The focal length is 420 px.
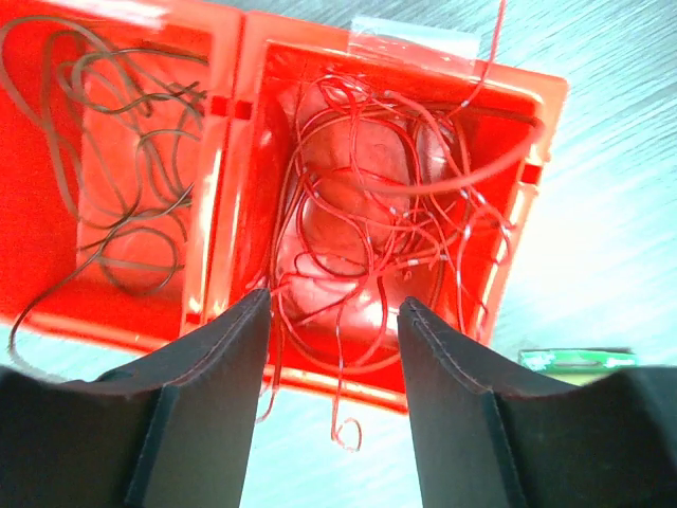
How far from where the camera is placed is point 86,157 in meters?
0.237

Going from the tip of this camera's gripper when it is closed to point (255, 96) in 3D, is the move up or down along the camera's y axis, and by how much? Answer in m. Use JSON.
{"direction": "up", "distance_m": 0.076}

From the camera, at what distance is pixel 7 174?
19.5 centimetres

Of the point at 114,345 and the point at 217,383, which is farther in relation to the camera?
the point at 114,345

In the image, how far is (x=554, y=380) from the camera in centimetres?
7.6

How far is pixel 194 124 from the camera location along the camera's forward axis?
23.0 centimetres

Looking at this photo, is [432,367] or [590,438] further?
[432,367]

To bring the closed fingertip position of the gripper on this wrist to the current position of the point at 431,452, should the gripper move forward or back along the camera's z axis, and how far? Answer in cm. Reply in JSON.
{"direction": "back", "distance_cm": 5.0}

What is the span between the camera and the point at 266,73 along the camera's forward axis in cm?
15.6

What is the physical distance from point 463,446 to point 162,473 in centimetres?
5.2

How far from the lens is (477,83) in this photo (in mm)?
148

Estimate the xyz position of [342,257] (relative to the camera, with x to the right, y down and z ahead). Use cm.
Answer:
(0.1, 0.2, 24.6)

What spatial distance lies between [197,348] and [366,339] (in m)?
0.176

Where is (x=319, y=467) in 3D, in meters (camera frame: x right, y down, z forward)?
(-0.014, 0.148, 0.285)

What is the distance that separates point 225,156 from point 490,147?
113mm

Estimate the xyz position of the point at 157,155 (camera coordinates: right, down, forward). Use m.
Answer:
(-0.105, -0.056, 0.236)

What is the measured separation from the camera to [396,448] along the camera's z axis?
278 mm

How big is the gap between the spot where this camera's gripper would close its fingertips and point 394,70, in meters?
0.088

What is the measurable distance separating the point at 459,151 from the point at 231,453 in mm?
175

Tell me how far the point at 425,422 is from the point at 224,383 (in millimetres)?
51

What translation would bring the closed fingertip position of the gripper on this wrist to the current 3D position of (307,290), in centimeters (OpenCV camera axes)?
(-1.7, 0.4, 10.3)

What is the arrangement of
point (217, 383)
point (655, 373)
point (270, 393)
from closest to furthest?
point (655, 373) → point (217, 383) → point (270, 393)

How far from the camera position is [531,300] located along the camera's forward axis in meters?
0.247

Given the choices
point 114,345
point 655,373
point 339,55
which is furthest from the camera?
point 114,345

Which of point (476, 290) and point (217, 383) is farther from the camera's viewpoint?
point (476, 290)

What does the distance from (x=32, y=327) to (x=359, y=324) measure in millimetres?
181

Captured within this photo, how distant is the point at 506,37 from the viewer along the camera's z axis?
21.4cm
